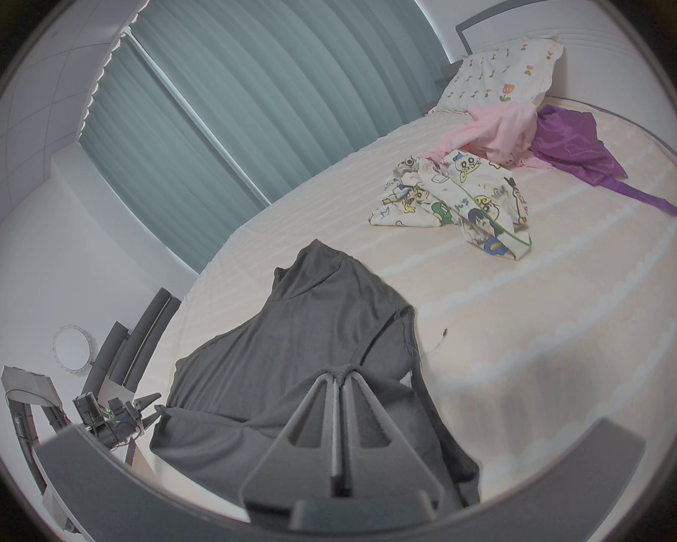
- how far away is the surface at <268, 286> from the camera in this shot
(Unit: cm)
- 41.3 cm.
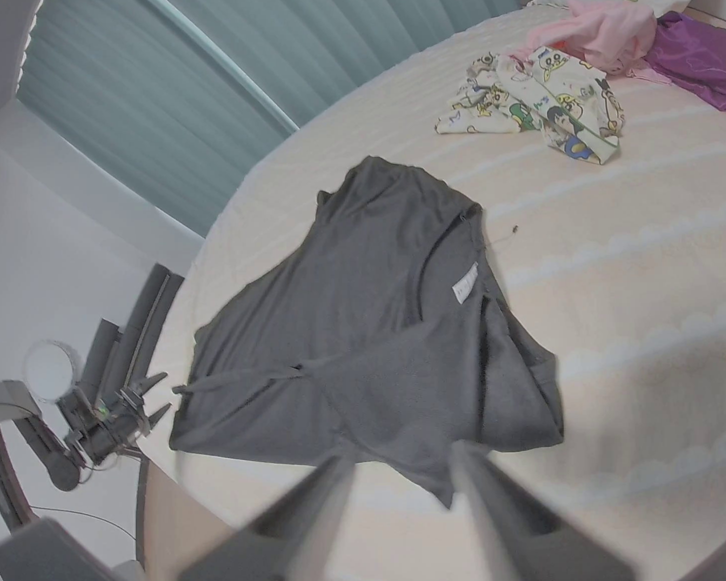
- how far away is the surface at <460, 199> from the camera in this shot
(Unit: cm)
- 24.2 cm.
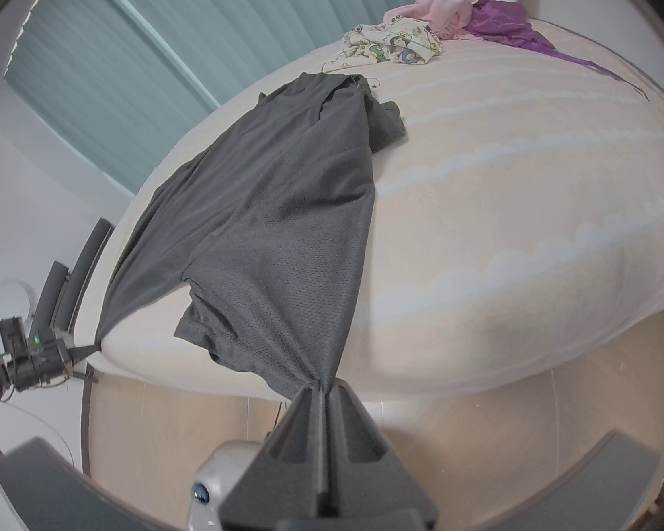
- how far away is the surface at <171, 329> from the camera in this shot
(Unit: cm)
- 16.1 cm.
